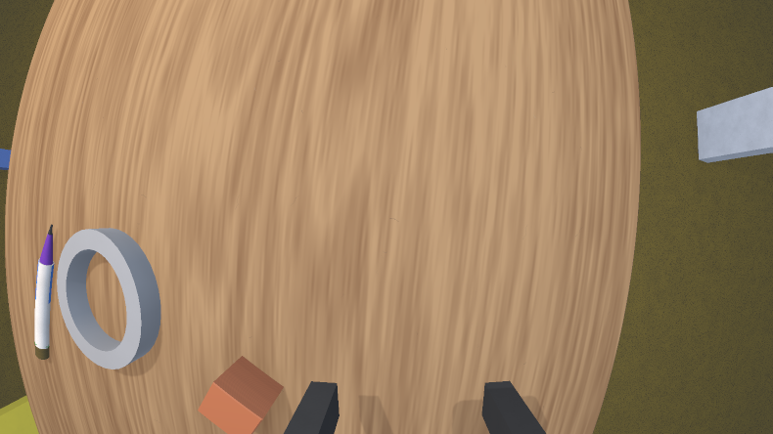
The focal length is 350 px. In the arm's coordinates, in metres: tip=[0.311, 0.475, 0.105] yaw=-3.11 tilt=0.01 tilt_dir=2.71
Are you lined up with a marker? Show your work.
Marker: at (44, 298)
Where the gripper would land: (406, 346)
Gap right in the image: about -0.326 m
Gap up in the image: about 0.009 m
Image right, in the arm's axes = (cos(yaw), sin(yaw)) = (cos(-3.11), sin(-3.11)) = (-1.000, -0.032)
Image up, in the arm's axes = (-sin(yaw), cos(yaw)) = (0.032, -1.000)
Move = gap right * image right + gap up * image up = -0.326 * (-1.000, -0.032) + 0.009 * (0.032, -1.000) = (0.326, 0.001) m
Target = tip + move = (0.311, 0.475) + (0.326, 0.001) = (0.637, 0.476) m
Length of the move = sqrt(0.326^2 + 0.001^2) = 0.326 m
Lined up (within 0.02 m)? 0.326 >= 0.02, so no
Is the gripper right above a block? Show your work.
Block: at (240, 399)
Where the gripper would land: (406, 346)
Gap right in the image: about -0.096 m
Gap up in the image: about -0.023 m
Image right, in the arm's axes = (cos(yaw), sin(yaw)) = (cos(-3.11), sin(-3.11)) = (-1.000, -0.032)
Image up, in the arm's axes = (-sin(yaw), cos(yaw)) = (0.032, -1.000)
Move = gap right * image right + gap up * image up = -0.096 * (-1.000, -0.032) + (-0.023) * (0.032, -1.000) = (0.095, 0.026) m
Target = tip + move = (0.311, 0.475) + (0.095, 0.026) = (0.406, 0.501) m
Length of the move = sqrt(0.095^2 + 0.026^2) = 0.098 m
Lined up (within 0.02 m)? 0.098 >= 0.02, so no
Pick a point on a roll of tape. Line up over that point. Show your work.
Roll of tape: at (134, 289)
Where the gripper would land: (406, 346)
Gap right in the image: about -0.180 m
Gap up in the image: about 0.033 m
Image right, in the arm's axes = (cos(yaw), sin(yaw)) = (cos(-3.11), sin(-3.11)) = (-1.000, -0.032)
Image up, in the arm's axes = (-sin(yaw), cos(yaw)) = (0.032, -1.000)
Move = gap right * image right + gap up * image up = -0.180 * (-1.000, -0.032) + 0.033 * (0.032, -1.000) = (0.181, -0.027) m
Target = tip + move = (0.311, 0.475) + (0.181, -0.027) = (0.492, 0.448) m
Length of the move = sqrt(0.181^2 + (-0.027)^2) = 0.183 m
Lined up before moving (within 0.02 m)? 0.183 >= 0.02, so no
